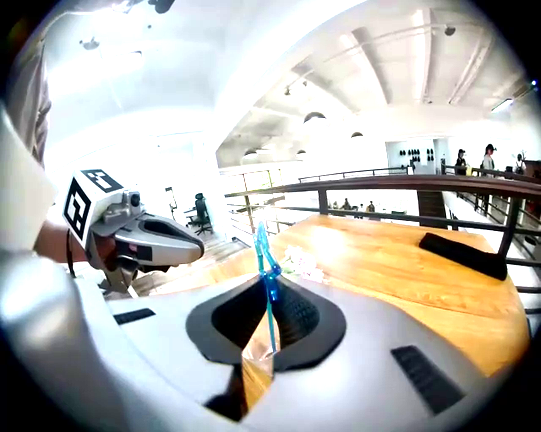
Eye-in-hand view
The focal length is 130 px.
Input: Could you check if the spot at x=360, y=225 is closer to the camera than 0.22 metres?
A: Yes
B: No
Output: B
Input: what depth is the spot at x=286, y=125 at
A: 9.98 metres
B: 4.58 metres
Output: B
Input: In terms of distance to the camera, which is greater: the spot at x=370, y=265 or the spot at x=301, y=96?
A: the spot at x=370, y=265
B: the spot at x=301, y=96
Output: B
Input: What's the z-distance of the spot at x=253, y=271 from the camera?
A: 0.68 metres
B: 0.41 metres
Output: B
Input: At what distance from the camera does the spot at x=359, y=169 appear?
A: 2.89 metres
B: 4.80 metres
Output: B
